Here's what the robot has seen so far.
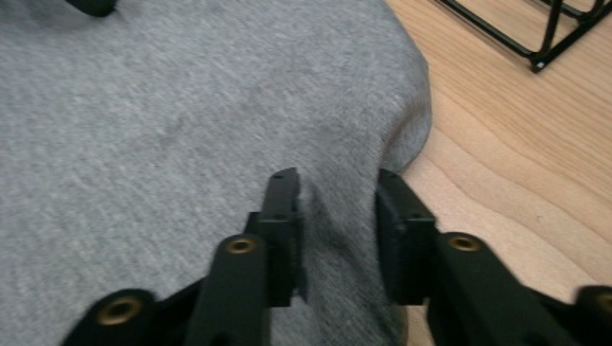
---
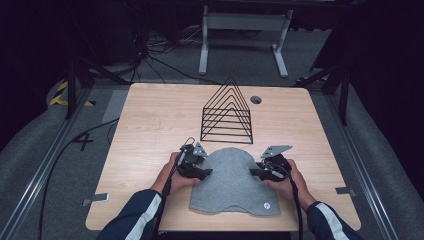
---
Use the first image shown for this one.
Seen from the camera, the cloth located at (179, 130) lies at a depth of 4.3 in.
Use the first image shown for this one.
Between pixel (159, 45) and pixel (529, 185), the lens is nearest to pixel (529, 185).
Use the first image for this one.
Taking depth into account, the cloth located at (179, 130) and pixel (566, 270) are 5.4 in apart.
